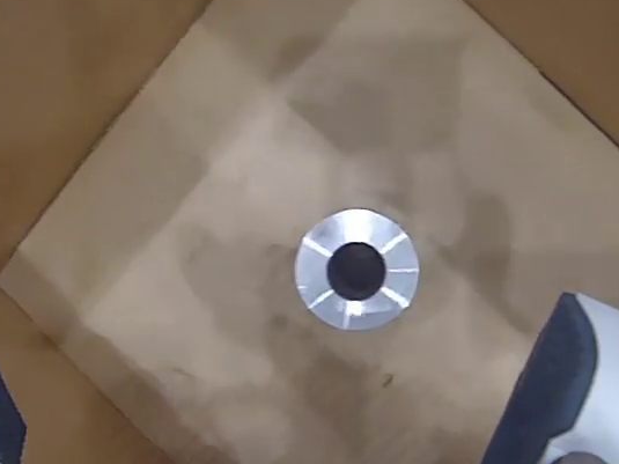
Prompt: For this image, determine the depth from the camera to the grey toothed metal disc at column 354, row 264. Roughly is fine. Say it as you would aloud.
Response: Seven inches.

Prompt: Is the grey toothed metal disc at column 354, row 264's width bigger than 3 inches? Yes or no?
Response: No.

